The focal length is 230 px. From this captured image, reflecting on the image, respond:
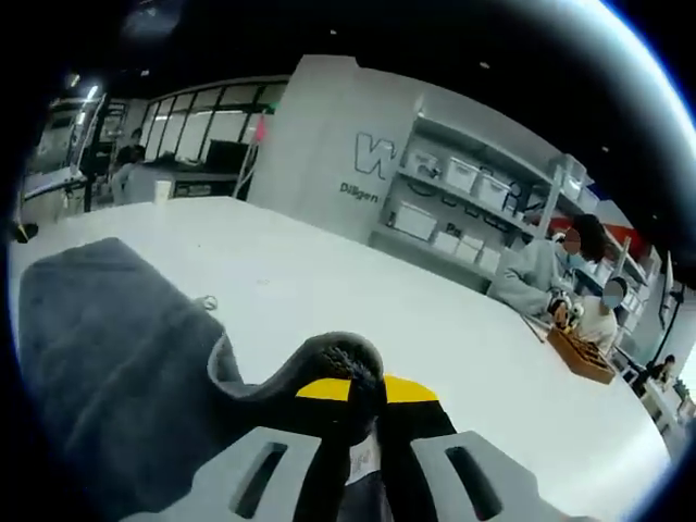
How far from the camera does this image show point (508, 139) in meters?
1.91

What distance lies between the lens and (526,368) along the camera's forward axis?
0.41 m

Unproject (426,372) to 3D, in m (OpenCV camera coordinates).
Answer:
(0.102, 0.157, 0.323)

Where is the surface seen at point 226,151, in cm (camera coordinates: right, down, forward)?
(-191.7, -170.6, 254.0)

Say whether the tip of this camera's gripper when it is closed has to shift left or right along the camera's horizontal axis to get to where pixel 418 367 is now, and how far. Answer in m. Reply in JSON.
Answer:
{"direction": "right", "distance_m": 0.078}

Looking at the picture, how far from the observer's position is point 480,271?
2.01 metres

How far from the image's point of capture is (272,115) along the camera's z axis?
86.84 inches

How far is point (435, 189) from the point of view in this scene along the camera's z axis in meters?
2.30

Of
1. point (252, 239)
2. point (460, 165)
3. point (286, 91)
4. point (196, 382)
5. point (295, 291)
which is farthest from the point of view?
point (286, 91)

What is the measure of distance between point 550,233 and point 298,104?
10.700 ft

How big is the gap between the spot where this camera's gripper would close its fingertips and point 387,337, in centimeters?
26.6

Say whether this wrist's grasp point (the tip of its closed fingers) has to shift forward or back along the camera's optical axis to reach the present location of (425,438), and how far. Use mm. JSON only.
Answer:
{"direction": "back", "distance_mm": 73}

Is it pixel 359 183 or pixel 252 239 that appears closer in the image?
pixel 252 239

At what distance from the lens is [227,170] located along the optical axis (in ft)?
7.62

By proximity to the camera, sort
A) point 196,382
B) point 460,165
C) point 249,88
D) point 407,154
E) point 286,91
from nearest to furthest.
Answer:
point 196,382, point 460,165, point 407,154, point 286,91, point 249,88

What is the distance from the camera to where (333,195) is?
8.330 feet

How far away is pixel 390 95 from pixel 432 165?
3.778ft

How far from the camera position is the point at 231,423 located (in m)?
0.15

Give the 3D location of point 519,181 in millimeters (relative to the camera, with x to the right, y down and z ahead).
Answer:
(1811, -1036, 2035)

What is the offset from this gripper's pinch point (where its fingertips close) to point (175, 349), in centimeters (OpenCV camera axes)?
(-22.1, 3.3, 5.8)

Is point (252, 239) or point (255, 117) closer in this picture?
point (252, 239)

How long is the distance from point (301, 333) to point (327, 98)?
2.78m

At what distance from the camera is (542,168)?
188.8cm

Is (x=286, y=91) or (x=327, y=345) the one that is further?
(x=286, y=91)

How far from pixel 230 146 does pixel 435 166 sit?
275.8 cm

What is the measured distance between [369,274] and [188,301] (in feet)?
1.54

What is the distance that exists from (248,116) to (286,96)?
1143mm
